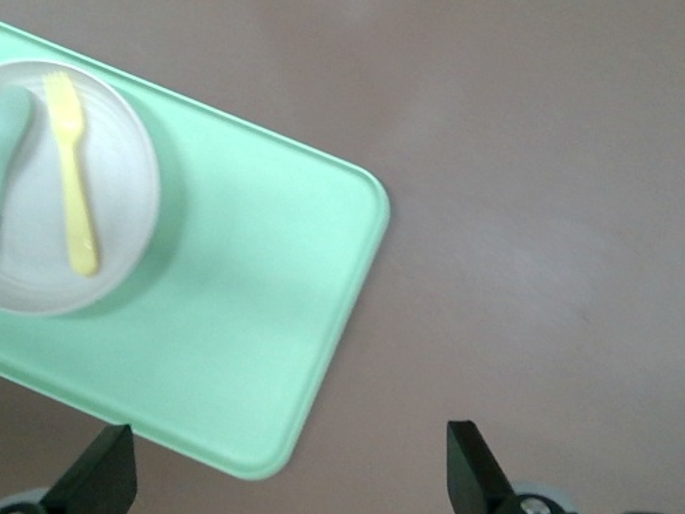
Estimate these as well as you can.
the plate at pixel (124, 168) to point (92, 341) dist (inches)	6
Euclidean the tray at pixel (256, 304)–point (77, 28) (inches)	10
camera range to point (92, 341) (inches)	17
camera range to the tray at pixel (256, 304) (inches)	17
